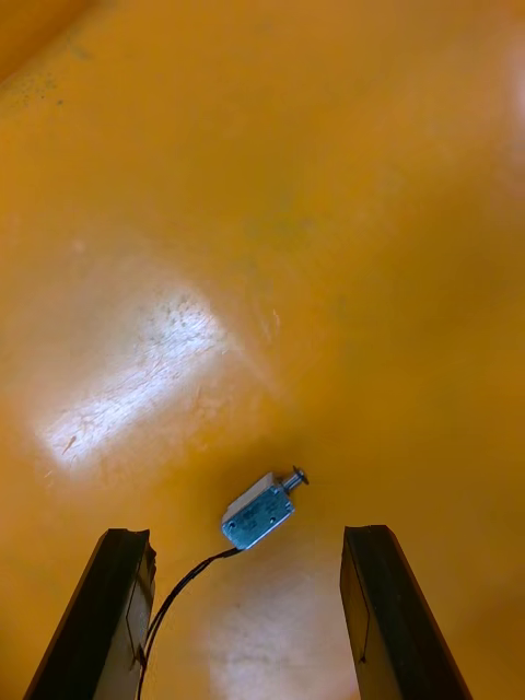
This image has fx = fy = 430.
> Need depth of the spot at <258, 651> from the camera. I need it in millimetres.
It's about 136 mm away.
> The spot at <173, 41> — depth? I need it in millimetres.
The spot at <173, 41> sits about 123 mm away.
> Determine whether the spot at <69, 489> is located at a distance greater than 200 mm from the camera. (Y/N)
N
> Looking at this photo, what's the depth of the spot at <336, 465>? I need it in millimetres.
The spot at <336, 465> sits about 128 mm away.
